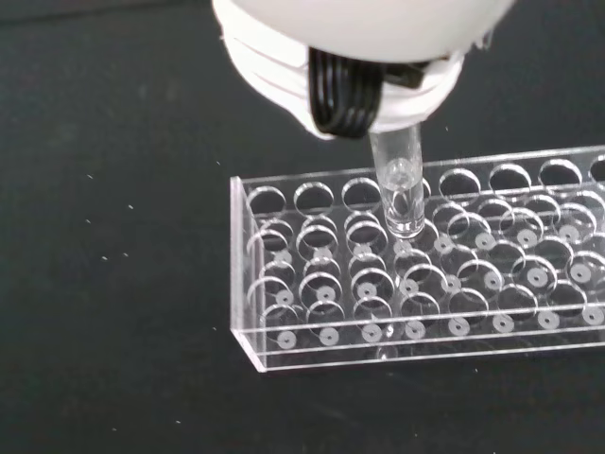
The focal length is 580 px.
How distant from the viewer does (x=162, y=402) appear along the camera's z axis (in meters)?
0.317

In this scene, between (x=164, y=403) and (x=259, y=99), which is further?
(x=259, y=99)

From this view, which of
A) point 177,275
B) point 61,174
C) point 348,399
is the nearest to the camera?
point 348,399

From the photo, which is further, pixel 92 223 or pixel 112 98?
pixel 112 98

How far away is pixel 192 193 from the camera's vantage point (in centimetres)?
37.8

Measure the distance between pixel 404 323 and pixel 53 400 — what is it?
19.8 cm

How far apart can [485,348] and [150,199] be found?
225 mm

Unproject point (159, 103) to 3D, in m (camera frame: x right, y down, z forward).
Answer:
(-0.104, -0.089, 0.415)

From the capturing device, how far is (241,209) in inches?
11.12

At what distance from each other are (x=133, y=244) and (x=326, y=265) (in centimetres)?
12.4

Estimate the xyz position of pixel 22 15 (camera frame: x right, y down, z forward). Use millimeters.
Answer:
(-227, -171, 467)

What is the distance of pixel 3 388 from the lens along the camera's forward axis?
1.076 feet

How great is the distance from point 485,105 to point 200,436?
0.274 meters

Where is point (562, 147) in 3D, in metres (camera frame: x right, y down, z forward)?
(0.164, -0.052, 0.371)

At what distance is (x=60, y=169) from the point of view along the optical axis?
394 mm

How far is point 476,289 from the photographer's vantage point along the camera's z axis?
1.059 feet

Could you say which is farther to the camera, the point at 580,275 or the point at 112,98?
the point at 112,98

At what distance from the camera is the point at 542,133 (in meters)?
0.377

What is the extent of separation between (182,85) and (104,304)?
16.9cm

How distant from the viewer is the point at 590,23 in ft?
1.366

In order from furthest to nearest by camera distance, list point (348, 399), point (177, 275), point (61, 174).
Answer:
point (61, 174)
point (177, 275)
point (348, 399)

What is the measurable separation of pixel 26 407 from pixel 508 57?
1.239 ft

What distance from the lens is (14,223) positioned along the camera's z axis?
1.238 feet
